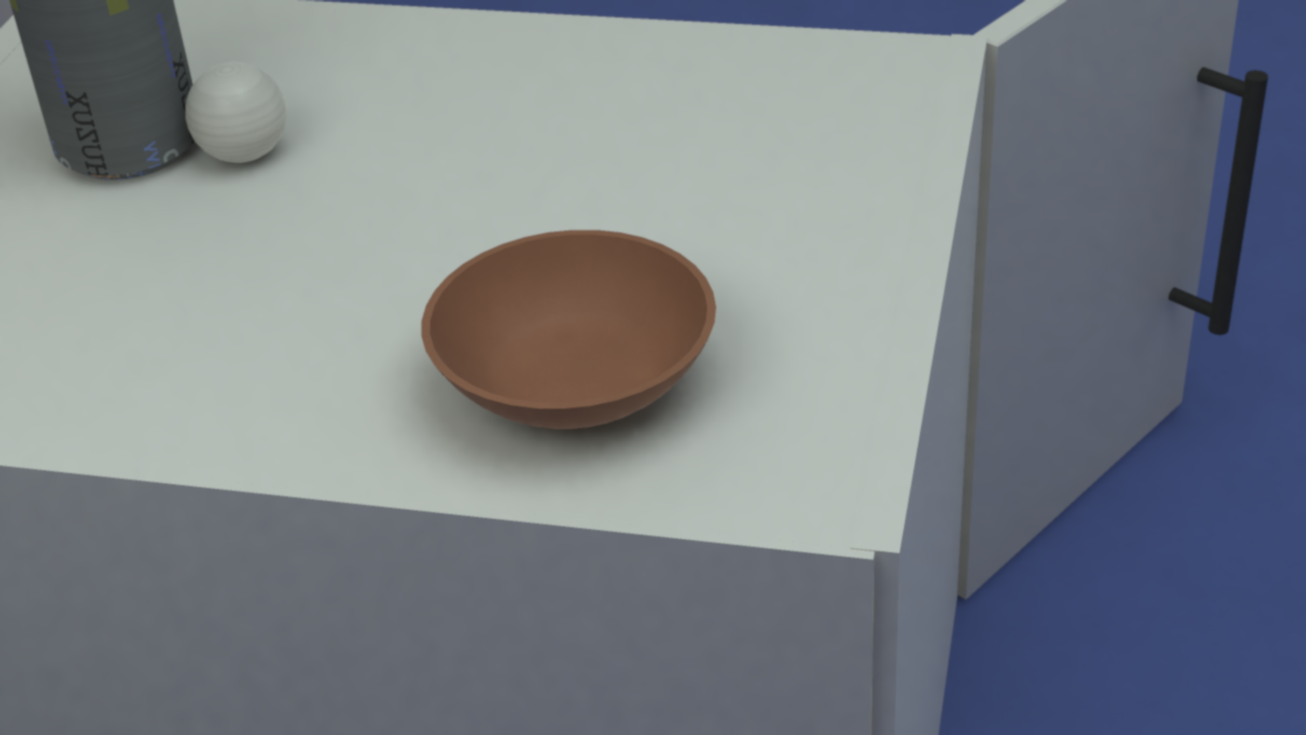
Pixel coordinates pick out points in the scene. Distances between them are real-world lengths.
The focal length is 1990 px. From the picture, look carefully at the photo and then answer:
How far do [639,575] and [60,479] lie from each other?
0.20 m

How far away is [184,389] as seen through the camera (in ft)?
2.26

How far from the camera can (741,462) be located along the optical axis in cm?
64.3

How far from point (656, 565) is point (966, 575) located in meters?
0.45

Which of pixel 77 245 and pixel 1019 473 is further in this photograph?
pixel 1019 473

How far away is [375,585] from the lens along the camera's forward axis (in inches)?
25.99

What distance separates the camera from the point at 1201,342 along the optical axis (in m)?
1.21

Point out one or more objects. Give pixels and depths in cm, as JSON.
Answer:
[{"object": "ball", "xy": [236, 112], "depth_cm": 77.5}]

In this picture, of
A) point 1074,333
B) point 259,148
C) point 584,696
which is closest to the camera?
point 584,696

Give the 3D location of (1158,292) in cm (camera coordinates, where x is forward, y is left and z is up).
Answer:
(107.3, -27.3, 4.1)

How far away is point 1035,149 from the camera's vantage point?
905mm

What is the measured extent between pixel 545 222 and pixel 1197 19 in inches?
15.52

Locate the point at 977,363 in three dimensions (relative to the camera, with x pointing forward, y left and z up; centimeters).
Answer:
(95.1, -15.5, 0.2)

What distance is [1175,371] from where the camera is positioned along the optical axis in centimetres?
113.8

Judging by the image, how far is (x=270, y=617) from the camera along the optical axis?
682mm

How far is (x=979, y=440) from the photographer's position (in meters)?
0.98

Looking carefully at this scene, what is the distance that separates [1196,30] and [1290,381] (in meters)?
0.29

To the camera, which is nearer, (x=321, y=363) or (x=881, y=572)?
(x=881, y=572)
